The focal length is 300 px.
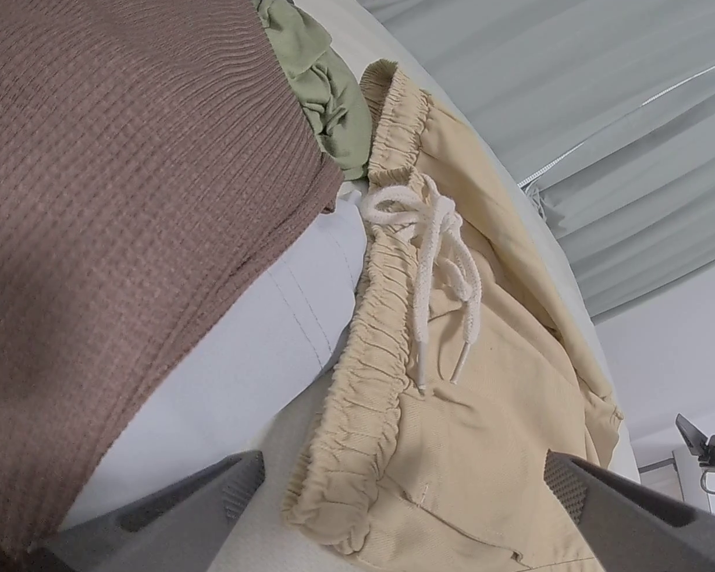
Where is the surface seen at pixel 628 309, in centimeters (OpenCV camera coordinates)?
(189.0, 13.2, 161.0)

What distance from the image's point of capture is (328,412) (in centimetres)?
8.9

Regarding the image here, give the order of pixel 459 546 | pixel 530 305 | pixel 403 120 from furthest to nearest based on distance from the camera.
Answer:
pixel 530 305 → pixel 403 120 → pixel 459 546

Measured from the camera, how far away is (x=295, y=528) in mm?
71

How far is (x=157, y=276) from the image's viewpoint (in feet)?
0.174

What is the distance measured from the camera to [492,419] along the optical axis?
0.153 m

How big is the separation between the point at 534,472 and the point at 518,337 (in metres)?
0.102

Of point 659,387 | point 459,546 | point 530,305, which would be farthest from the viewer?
point 659,387

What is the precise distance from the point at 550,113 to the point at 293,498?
1.349 m

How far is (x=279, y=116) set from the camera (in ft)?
0.318

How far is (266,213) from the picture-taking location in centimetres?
8.0

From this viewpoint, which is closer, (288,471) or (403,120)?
(288,471)

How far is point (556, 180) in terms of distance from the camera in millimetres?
1147

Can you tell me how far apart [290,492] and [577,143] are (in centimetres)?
144.6

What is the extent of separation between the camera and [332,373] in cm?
10.5

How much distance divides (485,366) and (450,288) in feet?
0.187

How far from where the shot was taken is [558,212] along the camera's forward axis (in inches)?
48.51

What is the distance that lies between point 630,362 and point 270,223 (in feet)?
8.016

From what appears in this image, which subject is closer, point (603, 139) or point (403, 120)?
point (403, 120)

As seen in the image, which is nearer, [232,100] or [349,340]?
[232,100]

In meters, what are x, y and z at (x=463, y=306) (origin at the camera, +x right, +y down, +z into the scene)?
(0.054, 0.010, 0.148)

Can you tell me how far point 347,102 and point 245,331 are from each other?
0.143 meters

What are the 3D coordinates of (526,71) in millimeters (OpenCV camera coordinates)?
(565, -777, 838)
